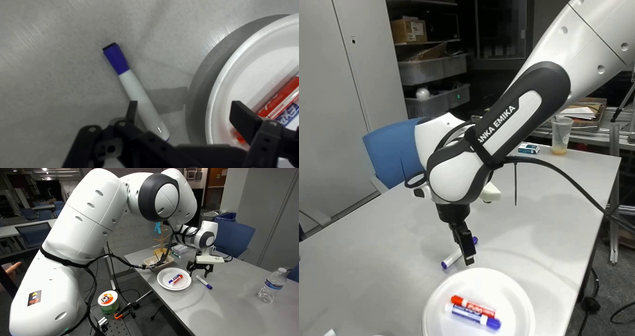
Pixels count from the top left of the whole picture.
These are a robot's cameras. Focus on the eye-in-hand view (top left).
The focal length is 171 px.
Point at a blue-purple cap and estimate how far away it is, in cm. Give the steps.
Location: (116, 59)
Opposite edges: (108, 45), (123, 72)
Span in the image = √((123 − 108)² + (72 − 45)²) = 31 px
Actual span ≈ 3.2 cm
Distance from the camera = focal length × actual span ÷ span in the image = 171 × 3.2 ÷ 31 = 17.7 cm
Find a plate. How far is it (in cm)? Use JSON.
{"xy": [218, 98], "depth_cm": 18.9}
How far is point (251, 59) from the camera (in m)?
0.196
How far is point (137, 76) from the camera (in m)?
0.202
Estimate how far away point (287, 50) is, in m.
0.204
